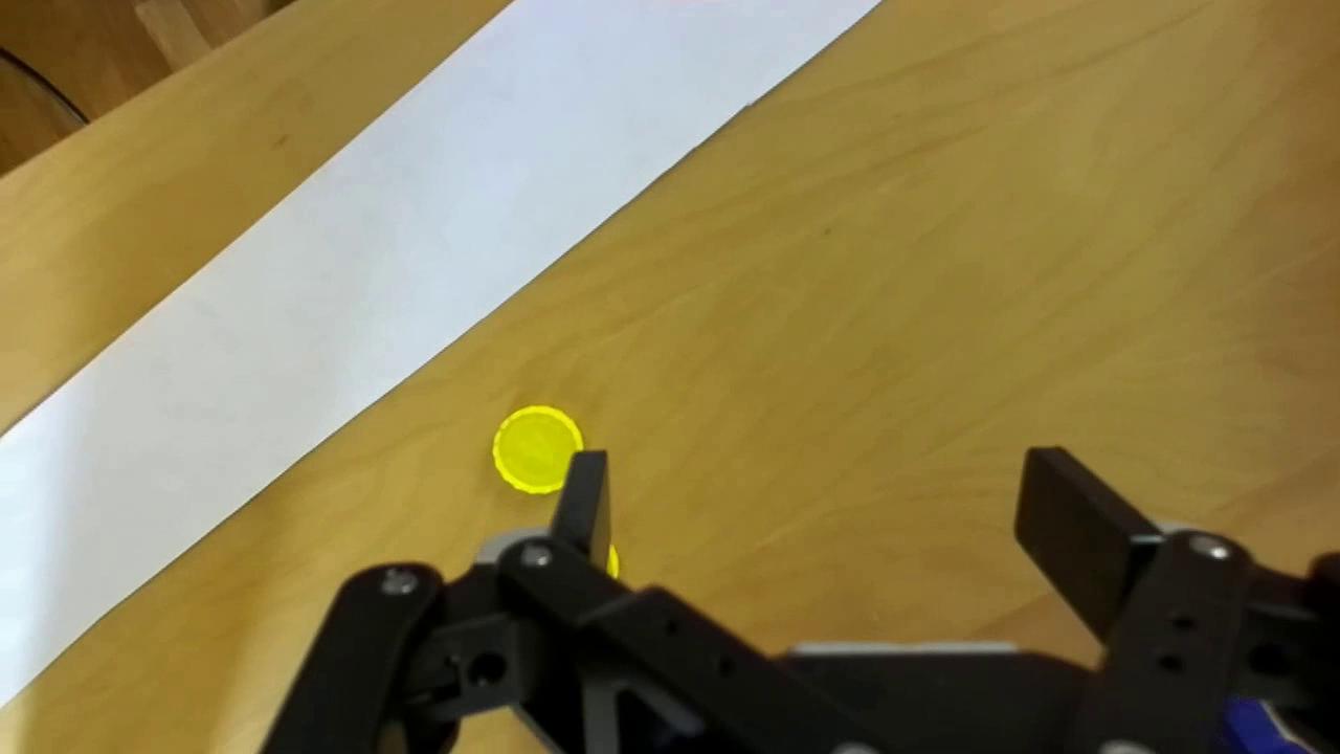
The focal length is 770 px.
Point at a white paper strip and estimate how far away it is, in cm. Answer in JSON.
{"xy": [593, 85], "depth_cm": 25.9}
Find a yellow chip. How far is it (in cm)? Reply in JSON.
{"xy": [537, 441], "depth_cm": 27.6}
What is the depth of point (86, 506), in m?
0.282
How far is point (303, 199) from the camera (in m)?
0.264
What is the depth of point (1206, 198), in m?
0.268
